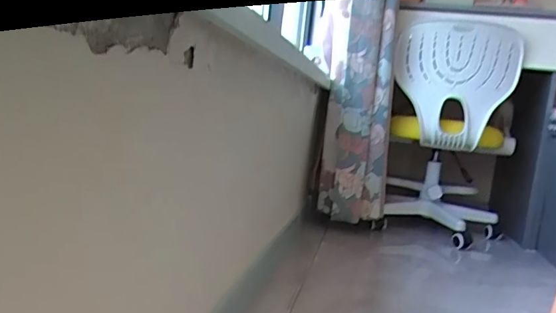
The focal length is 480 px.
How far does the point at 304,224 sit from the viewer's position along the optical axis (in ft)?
5.010

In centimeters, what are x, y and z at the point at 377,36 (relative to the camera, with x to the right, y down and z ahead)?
(33.6, -40.5, 162.1)

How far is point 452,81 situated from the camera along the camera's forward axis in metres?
1.632

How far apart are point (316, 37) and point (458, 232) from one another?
1257 millimetres

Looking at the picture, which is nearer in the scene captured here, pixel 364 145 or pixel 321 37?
pixel 364 145

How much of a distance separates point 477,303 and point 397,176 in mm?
775

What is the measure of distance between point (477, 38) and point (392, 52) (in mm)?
277

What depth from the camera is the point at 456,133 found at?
1.565 metres

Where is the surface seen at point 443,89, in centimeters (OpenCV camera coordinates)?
(56.2, -22.8, 163.1)

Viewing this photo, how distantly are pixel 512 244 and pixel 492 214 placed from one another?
0.610 ft

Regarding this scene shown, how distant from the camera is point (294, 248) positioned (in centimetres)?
135.4

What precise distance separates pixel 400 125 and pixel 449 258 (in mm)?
510

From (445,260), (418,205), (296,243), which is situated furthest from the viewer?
(418,205)

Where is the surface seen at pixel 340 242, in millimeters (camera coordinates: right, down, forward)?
(201, 276, 1529)

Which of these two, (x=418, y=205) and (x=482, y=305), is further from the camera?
(x=418, y=205)

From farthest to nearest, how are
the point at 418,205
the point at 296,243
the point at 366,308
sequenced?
1. the point at 418,205
2. the point at 296,243
3. the point at 366,308

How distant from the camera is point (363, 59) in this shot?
162.6 centimetres

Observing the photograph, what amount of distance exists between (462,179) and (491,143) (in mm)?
225

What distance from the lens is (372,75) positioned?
63.75 inches

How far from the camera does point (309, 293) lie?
1062mm

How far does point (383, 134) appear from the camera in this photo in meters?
1.643

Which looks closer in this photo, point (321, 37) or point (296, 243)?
point (296, 243)

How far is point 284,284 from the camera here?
3.568ft
